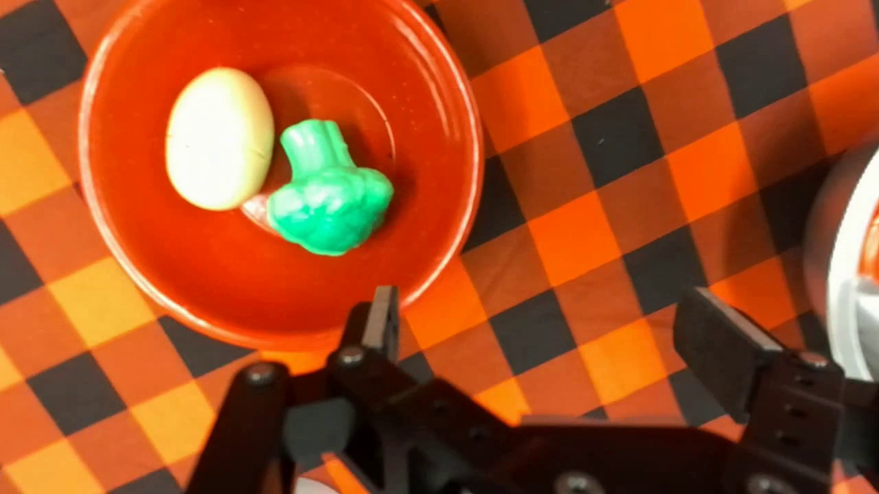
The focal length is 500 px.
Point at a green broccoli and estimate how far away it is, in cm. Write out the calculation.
Pixel: (327, 208)
Endpoints: (287, 157), (365, 241)
Size in the image = √((365 - 287)² + (241 - 157)²) = 115 px
Physical size ≈ 5.4 cm
Depth = focal length × physical size / size in the image = 500 × 5.4 / 115 = 23.5 cm
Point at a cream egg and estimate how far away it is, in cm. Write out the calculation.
Pixel: (221, 122)
Endpoints: (209, 209), (230, 68)
Size in the image = √((230 - 209)² + (209 - 68)²) = 143 px
Physical size ≈ 6.3 cm
Depth = focal length × physical size / size in the image = 500 × 6.3 / 143 = 22.0 cm
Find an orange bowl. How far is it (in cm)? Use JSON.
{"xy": [352, 64], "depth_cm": 24.4}
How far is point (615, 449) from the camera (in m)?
0.090
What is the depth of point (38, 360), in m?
0.278
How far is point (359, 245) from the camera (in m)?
0.261
